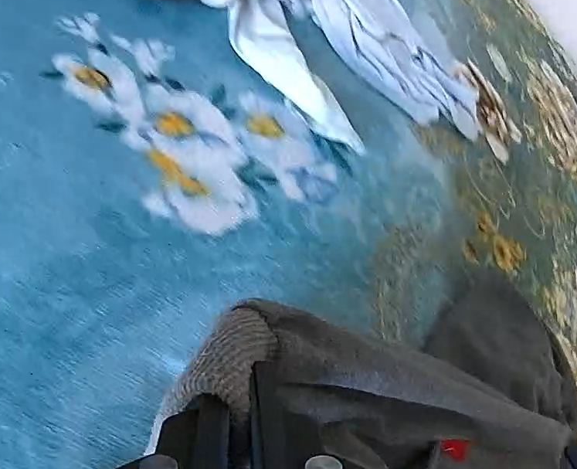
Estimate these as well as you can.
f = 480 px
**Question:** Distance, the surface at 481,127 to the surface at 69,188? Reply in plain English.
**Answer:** Estimated: 50 centimetres.

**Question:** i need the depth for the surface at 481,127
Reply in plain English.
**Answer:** Around 57 centimetres.

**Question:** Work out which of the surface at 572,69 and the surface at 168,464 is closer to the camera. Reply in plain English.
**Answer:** The surface at 168,464, I think.

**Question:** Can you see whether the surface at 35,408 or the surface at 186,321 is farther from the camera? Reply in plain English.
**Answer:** The surface at 186,321 is farther.

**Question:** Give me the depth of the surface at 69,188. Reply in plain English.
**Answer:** Around 24 centimetres.

